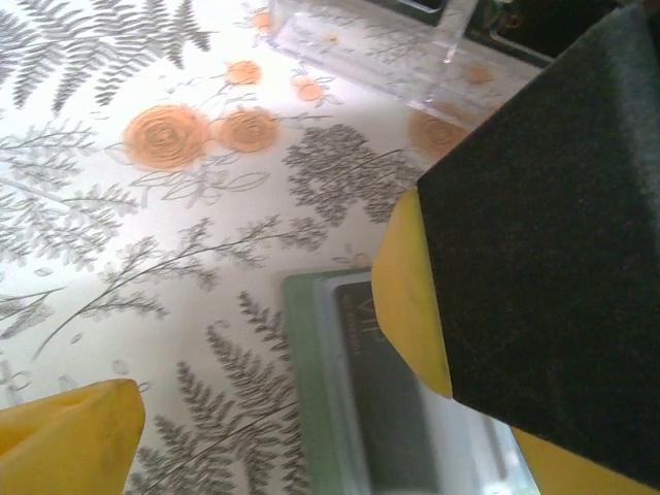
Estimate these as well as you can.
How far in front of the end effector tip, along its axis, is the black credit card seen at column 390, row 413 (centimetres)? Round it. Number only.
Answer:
4
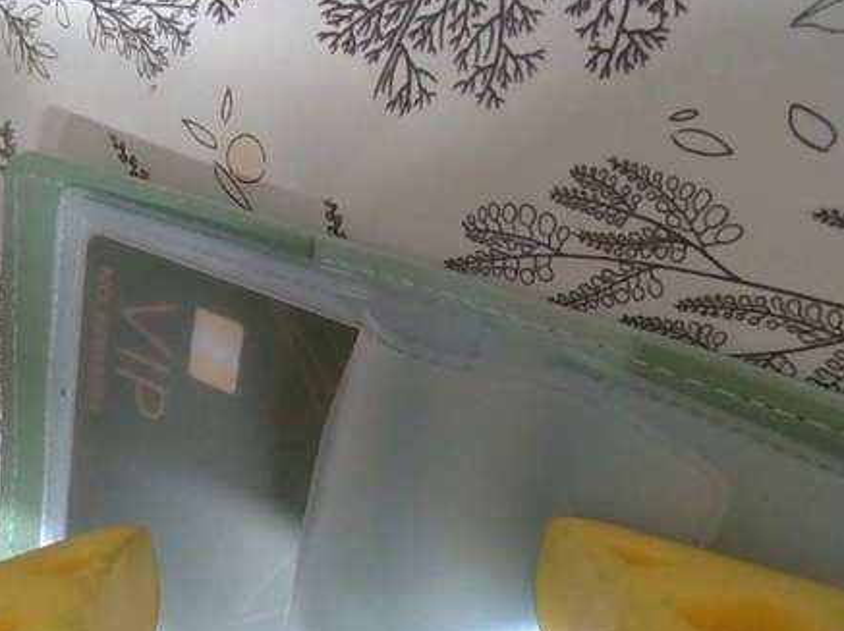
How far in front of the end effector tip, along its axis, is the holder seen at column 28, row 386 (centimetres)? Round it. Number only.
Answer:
4
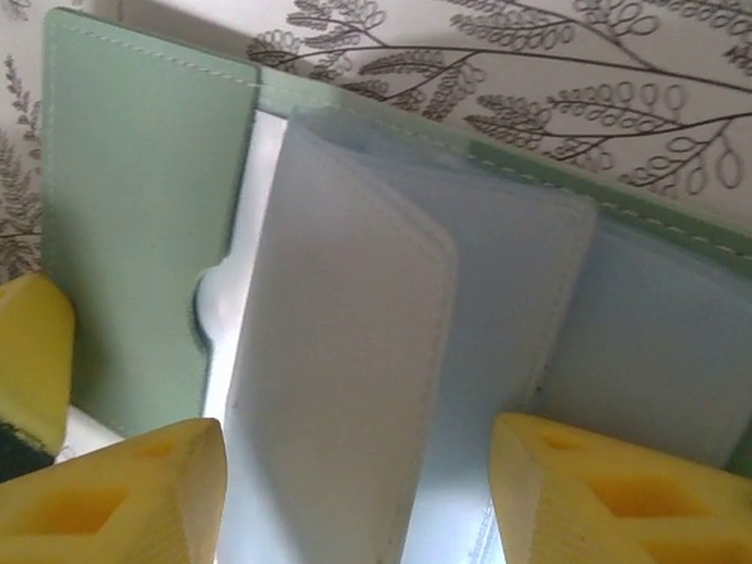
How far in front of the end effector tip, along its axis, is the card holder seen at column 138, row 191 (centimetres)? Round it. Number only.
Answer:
5
